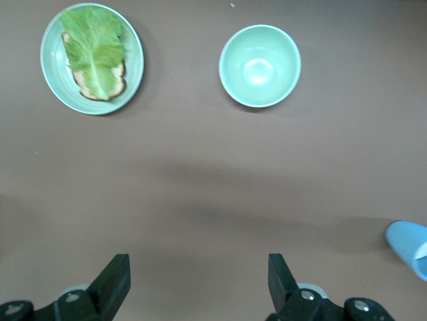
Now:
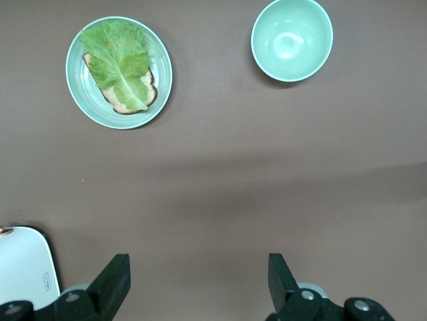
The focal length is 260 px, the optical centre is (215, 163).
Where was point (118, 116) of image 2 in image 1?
[83, 99]
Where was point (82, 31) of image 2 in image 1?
[66, 10]
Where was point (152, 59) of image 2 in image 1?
[128, 53]
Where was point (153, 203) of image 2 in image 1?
[99, 192]
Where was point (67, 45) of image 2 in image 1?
[51, 21]
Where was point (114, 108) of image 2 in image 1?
[80, 91]
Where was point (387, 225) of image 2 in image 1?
[323, 271]
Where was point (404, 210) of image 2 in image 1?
[342, 260]
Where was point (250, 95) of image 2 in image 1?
[214, 111]
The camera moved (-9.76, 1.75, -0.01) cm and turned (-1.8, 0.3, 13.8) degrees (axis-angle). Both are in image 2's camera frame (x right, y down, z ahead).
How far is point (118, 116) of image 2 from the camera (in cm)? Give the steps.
Same point in image 1: (83, 99)
Lens distortion: small
Corrected for the turn = (83, 99) rotated by (1.8, -0.3, -13.8) degrees = (68, 124)
Disparity in x = 68 - 118 = -50 px
Pixels from centre = 68 - 215 = -147 px
Depth = (focal length · move right - pixels from centre · move ahead) / disparity = (260 · (-9.76) - (-147) · (-0.01)) / (-50) = (-2537.6 - 1.47) / (-50) = -2539.07 / (-50) = 50.8 cm
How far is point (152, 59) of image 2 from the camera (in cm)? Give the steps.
Same point in image 1: (128, 53)
Lens distortion: small
Corrected for the turn = (128, 53) rotated by (1.8, -0.3, -13.8) degrees = (100, 68)
Disparity in x = 100 - 152 = -52 px
Pixels from centre = 100 - 215 = -115 px
Depth = (focal length · move right - pixels from centre · move ahead) / disparity = (260 · (-9.76) - (-115) · (-0.01)) / (-52) = (-2537.6 - 1.15) / (-52) = -2538.75 / (-52) = 48.8 cm
